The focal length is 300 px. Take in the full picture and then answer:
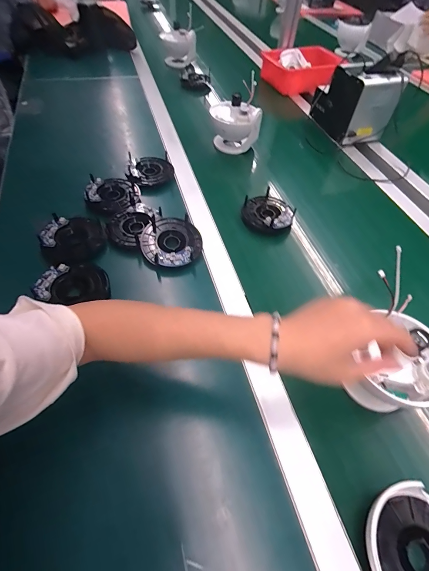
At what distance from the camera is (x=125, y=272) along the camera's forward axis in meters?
0.501

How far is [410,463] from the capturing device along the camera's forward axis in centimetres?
37.3

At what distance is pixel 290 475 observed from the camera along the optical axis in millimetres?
444

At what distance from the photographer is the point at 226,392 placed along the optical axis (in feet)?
1.617

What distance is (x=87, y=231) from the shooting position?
0.515 m

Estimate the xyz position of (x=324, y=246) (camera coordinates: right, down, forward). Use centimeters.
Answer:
(36.2, -13.0, 97.7)

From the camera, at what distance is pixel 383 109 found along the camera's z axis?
0.732 meters

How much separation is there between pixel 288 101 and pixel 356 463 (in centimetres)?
106.3

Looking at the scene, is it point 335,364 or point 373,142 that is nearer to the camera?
point 335,364

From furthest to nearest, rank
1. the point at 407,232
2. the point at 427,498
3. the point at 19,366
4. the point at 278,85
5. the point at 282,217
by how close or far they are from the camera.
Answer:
the point at 278,85 > the point at 407,232 > the point at 282,217 > the point at 427,498 > the point at 19,366

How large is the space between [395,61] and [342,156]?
0.222m

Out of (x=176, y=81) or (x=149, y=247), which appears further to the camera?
(x=176, y=81)

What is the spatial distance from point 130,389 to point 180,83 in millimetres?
994

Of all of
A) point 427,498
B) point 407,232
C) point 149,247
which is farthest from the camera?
point 407,232

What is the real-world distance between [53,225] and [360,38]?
149.5 cm

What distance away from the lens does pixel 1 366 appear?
0.697ft

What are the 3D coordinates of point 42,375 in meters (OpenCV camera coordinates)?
(-0.142, 0.075, 0.245)

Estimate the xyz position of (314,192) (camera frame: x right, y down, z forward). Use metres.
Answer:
(0.310, -0.290, 0.920)

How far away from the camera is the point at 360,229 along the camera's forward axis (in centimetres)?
89.5

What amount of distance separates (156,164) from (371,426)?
2.060 ft

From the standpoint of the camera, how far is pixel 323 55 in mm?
1094

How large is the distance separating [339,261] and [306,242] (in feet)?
1.558

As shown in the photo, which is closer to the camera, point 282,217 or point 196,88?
point 282,217
